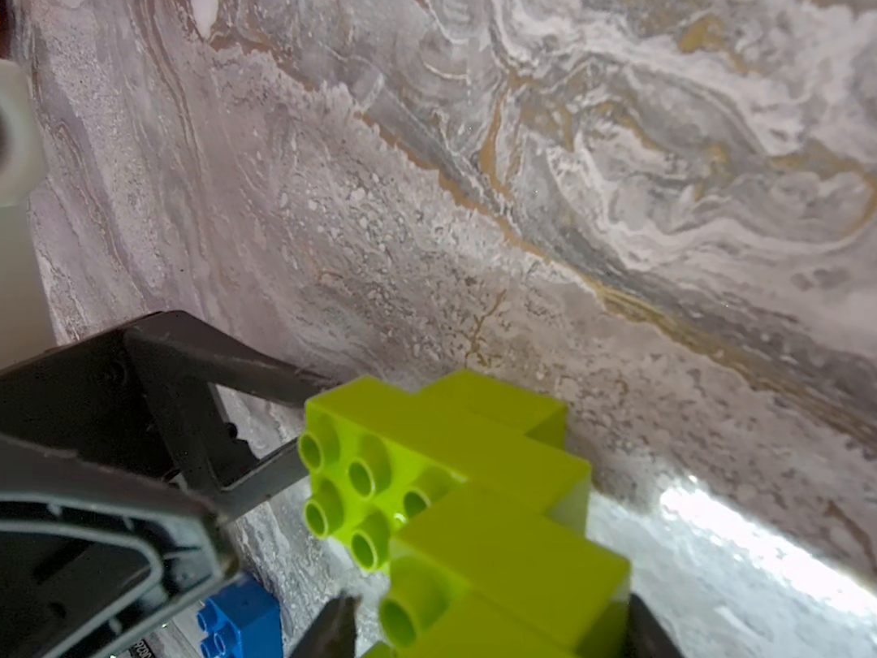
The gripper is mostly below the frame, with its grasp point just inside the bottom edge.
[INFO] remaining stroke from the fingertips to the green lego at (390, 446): 2.6 cm.
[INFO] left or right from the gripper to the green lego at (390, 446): Left.
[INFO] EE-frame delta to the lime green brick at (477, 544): Left by 0.0 cm / up by 1.9 cm / forward by 0.0 cm.
